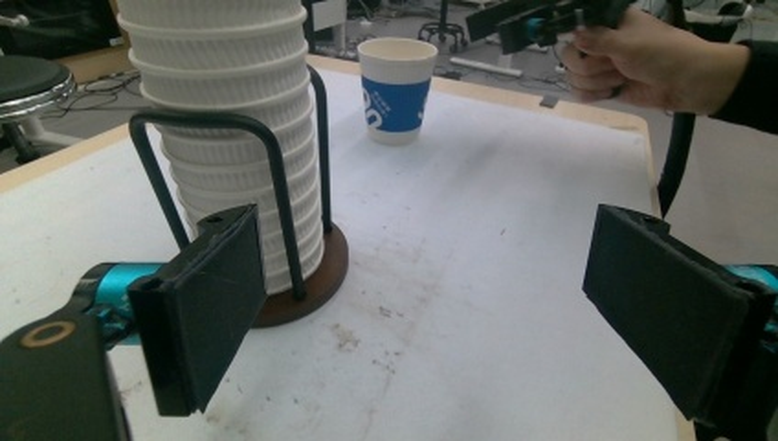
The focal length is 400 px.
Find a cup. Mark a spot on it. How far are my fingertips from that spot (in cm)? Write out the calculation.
Where the fingertips would meet: at (423, 246), depth ≈ 11.4 cm
Cup: at (393, 92), depth ≈ 38.2 cm
Ahead = object depth − fingertip depth = 38.2 − 11.4 = 26.8 cm
Right of the fingertips ≈ -0.5 cm
Down from the fingertips ≈ -13.0 cm
Straight-line distance = √(ahead² + right² + down²) = √(26.8² + (-0.5)² + (-13.0)²) = 29.8 cm
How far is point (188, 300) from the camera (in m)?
0.07
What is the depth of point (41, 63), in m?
0.95
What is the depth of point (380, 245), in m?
0.30
